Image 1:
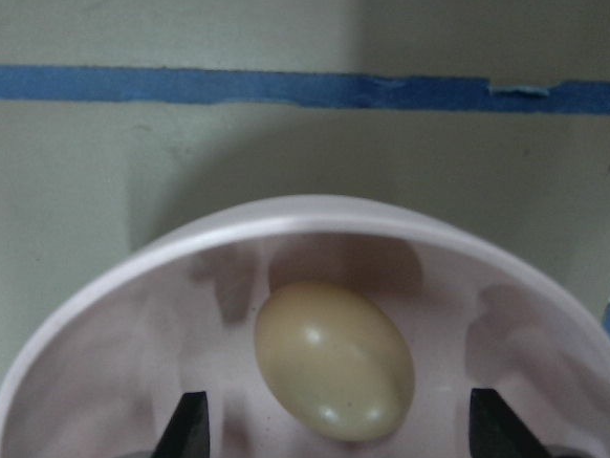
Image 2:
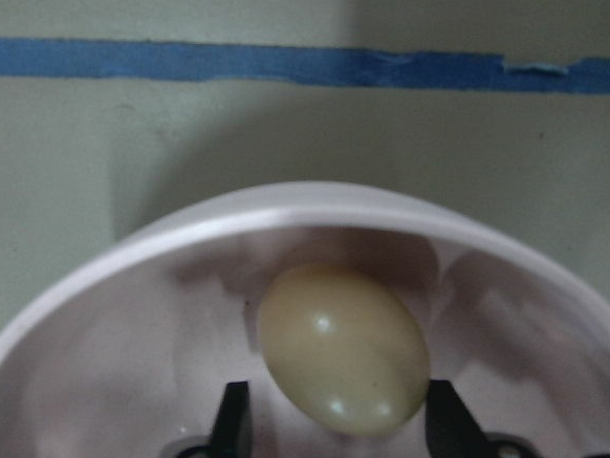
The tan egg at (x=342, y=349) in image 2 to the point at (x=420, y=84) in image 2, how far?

About 7.6 centimeters

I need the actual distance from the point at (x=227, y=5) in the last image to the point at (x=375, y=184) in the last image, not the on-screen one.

About 6.5 centimeters

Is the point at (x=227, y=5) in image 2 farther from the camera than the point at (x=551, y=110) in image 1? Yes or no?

No

